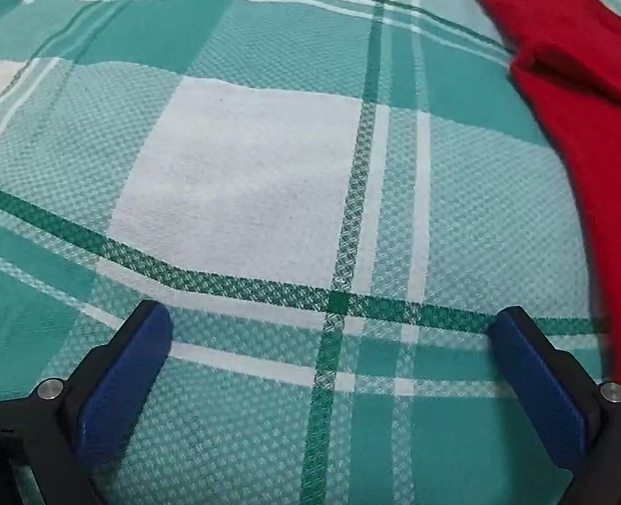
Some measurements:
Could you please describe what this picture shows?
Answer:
Two dark gripper fingers with blue pads are held over a green and white checked cloth, with a piece of red fabric lying at the right.
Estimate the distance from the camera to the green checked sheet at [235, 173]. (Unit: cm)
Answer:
Close to 11 cm.
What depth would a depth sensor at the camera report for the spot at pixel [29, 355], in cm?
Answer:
Roughly 8 cm.
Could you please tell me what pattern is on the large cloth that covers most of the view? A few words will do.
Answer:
Green and white checks
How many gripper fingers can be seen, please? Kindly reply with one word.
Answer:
Two
